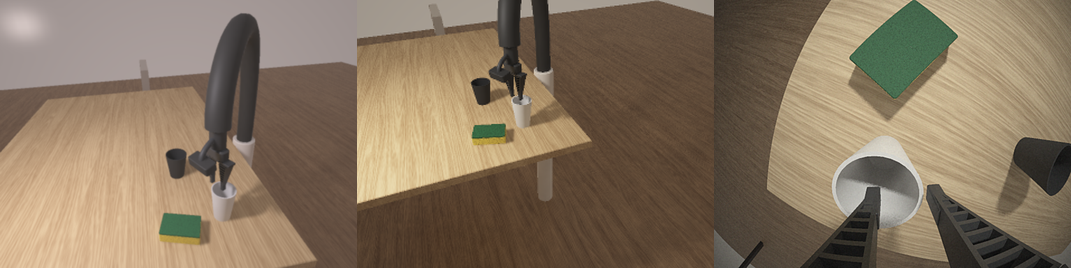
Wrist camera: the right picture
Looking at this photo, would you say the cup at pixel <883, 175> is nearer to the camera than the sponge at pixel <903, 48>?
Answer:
no
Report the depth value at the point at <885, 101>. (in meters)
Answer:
about 0.186 meters
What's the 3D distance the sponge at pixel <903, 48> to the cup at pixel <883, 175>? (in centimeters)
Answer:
about 14.3 centimeters
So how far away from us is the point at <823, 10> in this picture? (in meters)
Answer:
about 0.872 meters
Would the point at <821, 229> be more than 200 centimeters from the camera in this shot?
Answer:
no
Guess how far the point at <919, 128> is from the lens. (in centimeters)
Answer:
about 19.2 centimeters
